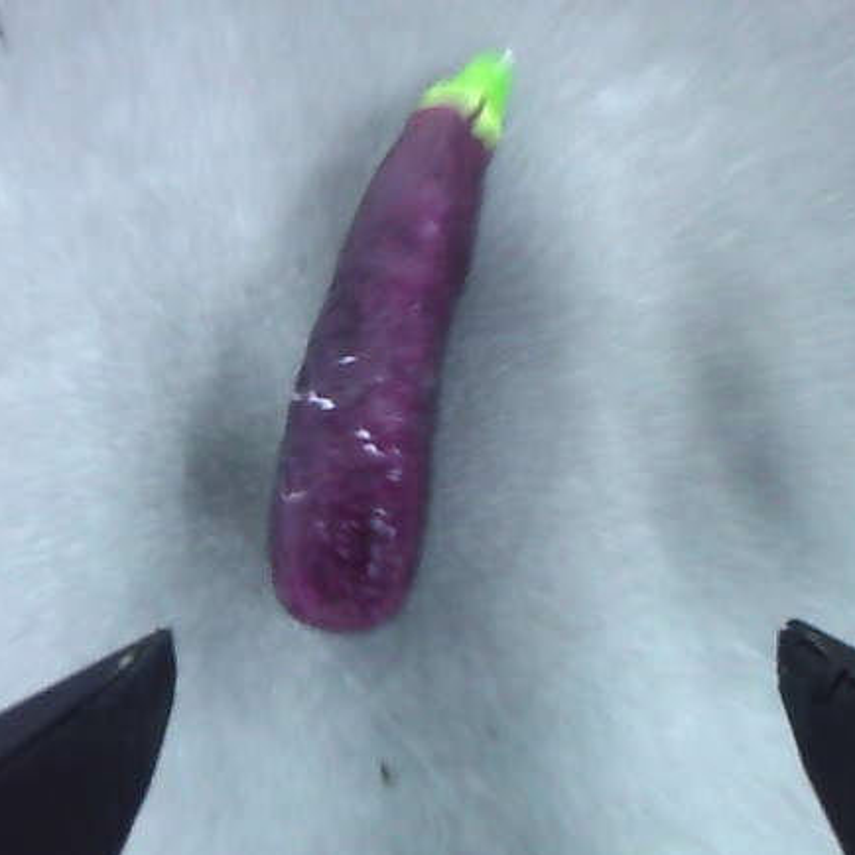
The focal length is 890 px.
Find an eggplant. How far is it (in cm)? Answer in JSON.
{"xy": [377, 385], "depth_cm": 22.0}
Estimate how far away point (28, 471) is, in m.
0.26
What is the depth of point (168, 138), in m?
0.28
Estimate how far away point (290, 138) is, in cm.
28.0
